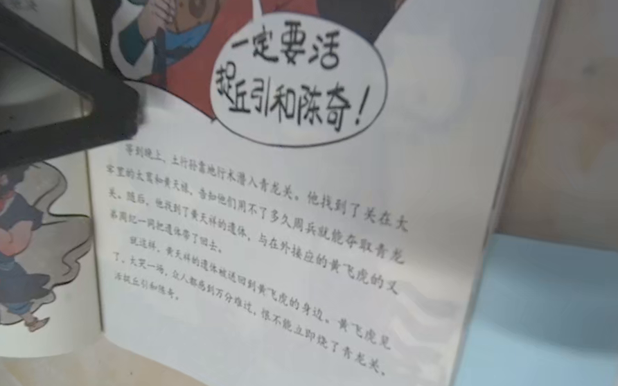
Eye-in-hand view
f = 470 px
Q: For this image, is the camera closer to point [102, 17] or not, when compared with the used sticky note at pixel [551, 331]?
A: no
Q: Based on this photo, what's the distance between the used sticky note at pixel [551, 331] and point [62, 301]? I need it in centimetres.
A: 19.0 centimetres
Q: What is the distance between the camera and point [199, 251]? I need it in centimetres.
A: 18.0 centimetres
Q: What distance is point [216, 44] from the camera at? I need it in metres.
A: 0.155 metres
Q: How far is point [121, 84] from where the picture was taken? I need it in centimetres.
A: 15.4 centimetres
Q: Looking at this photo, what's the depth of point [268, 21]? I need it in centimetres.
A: 14.5 centimetres
